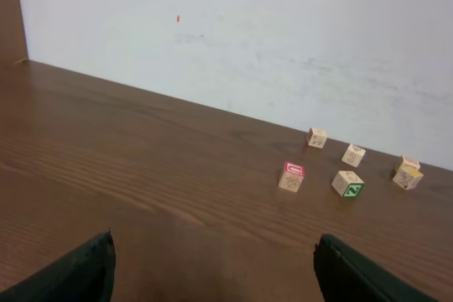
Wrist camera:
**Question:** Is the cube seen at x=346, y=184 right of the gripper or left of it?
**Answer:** Right

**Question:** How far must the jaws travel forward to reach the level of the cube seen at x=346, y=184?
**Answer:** About 284 millimetres

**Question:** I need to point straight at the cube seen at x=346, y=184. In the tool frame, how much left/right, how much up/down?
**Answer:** Right by 202 millimetres, then down by 158 millimetres

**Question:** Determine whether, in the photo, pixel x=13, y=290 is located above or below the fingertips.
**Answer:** Below

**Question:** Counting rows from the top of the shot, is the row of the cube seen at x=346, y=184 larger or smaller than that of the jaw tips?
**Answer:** Smaller

